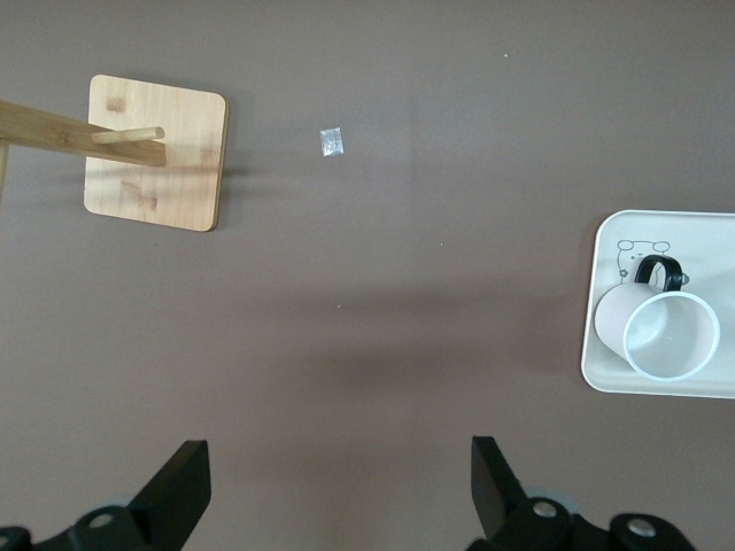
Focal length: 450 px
If the black loop handle were pushed directly toward the centre of the photo, which way would it move in the image, right or left?
Left.
Relative to the black loop handle, is the camera's pointing error a leftward one?
Yes.
